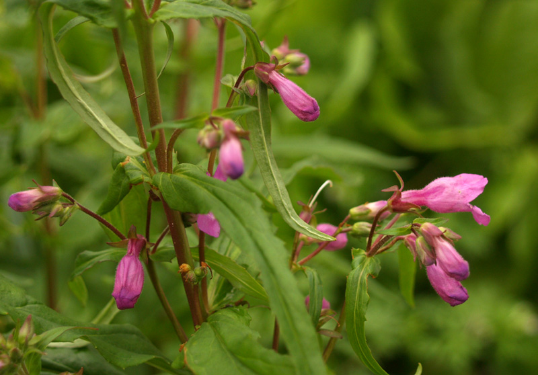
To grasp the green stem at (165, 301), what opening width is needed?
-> 0.2cm
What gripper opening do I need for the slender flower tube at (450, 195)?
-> 1.0cm
